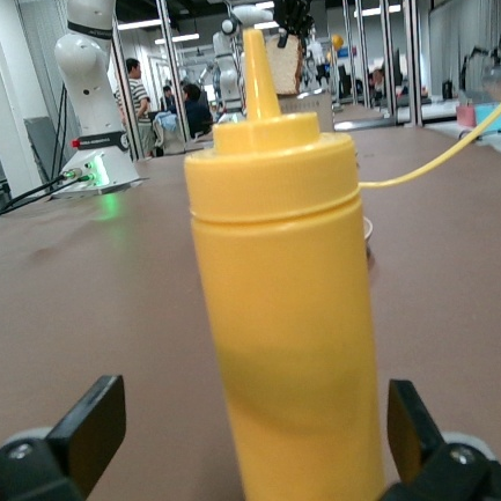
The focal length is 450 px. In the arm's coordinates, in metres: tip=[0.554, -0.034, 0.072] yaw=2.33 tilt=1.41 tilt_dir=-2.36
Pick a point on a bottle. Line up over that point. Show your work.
Bottle: pixel (281, 294)
Where the gripper would land: (260, 388)
Gap right in the image ~ 0.014 m
Gap up in the image ~ -0.012 m (as if seen from straight overhead; perspective puts the point's pixel above the landing spot)
Image right, in the arm's axes = (cos(yaw), sin(yaw)) = (cos(2.33), sin(2.33)) = (-0.688, 0.725)
Image up, in the arm's axes = (-sin(yaw), cos(yaw)) = (-0.725, -0.688)
Move = gap right * image right + gap up * image up = 0.014 * (-0.688, 0.725) + (-0.012) * (-0.725, -0.688) = (-0.001, 0.018) m
New position = tip + move = (0.554, -0.034) + (-0.001, 0.018) = (0.553, -0.016) m
Distance to move = sqrt((-0.001)**2 + 0.018**2) = 0.018 m
Lined up before moving (within 0.02 m)? 0.018 < 0.02, so yes
